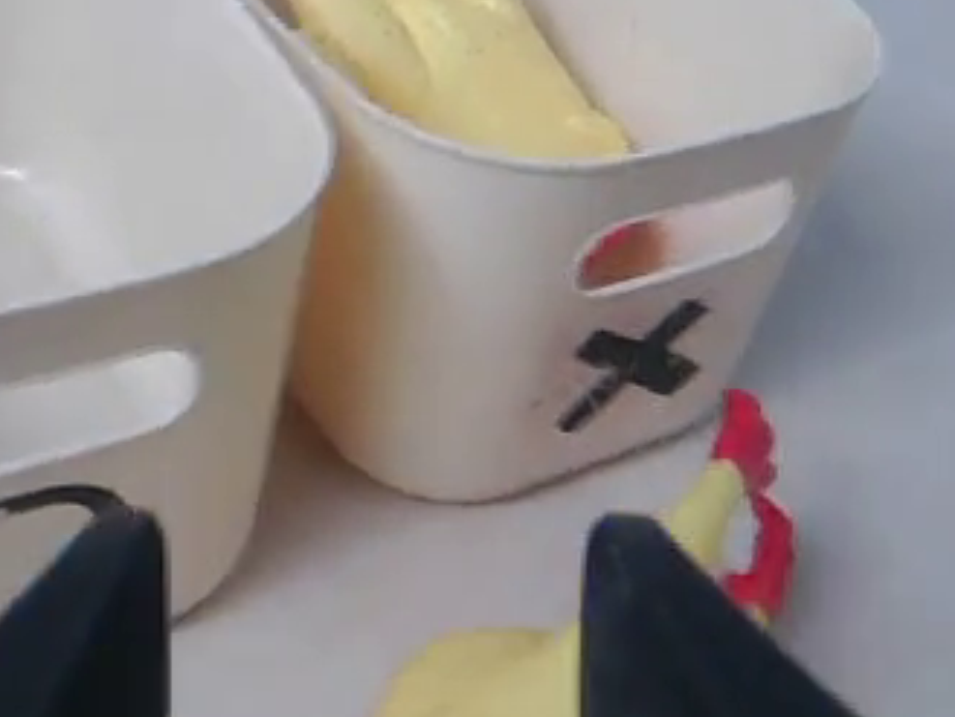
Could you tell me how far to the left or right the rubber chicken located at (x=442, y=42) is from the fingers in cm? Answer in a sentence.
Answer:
Seen from the wrist camera, the rubber chicken located at (x=442, y=42) is offset from the fingertips by 2.5 cm right.
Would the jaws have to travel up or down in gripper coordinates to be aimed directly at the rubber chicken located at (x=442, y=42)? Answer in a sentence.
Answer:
To aim directly at the rubber chicken located at (x=442, y=42), the end effector must shift, in its own frame, down.
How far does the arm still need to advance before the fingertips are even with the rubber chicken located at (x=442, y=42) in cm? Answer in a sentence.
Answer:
The remaining forward travel before the fingers are even with the rubber chicken located at (x=442, y=42) is 37.9 cm.
